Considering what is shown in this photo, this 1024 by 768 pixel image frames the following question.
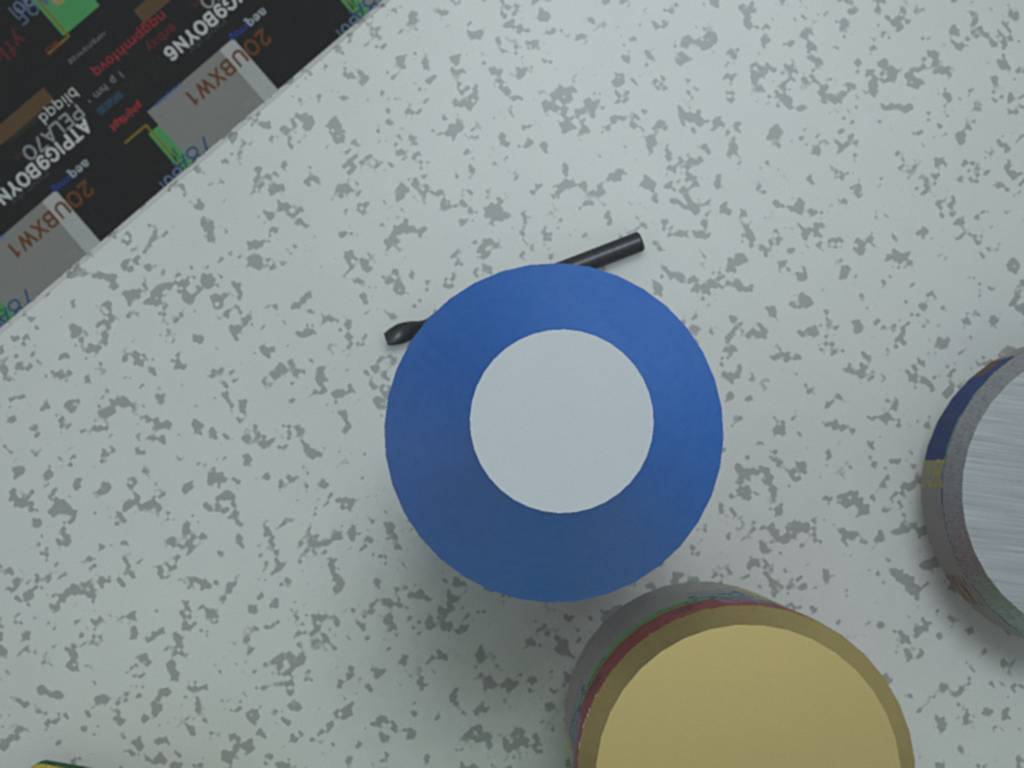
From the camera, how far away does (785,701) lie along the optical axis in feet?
1.347

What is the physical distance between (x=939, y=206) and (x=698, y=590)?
0.439ft

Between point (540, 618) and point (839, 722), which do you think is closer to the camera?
point (839, 722)

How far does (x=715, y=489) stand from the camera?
523 millimetres

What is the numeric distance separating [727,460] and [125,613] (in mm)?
171

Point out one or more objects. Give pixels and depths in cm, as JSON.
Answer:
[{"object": "bottle", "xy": [553, 432], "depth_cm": 31.0}]

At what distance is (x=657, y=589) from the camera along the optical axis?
1.685ft

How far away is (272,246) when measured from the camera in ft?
1.728

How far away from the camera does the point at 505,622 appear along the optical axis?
52.1cm

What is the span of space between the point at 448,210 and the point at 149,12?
1.010m

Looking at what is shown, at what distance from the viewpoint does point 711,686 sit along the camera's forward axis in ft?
1.348

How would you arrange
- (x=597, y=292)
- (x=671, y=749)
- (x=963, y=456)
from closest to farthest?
(x=597, y=292) < (x=671, y=749) < (x=963, y=456)

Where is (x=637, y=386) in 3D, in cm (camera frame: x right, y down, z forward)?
(2.1, 0.0, 31.0)

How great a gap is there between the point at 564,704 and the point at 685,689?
0.373 feet

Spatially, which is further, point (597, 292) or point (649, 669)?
point (649, 669)

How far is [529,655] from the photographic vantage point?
52.1 centimetres

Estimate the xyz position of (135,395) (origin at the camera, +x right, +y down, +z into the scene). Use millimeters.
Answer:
(-104, 3, 525)

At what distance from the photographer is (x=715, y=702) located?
41.1 centimetres
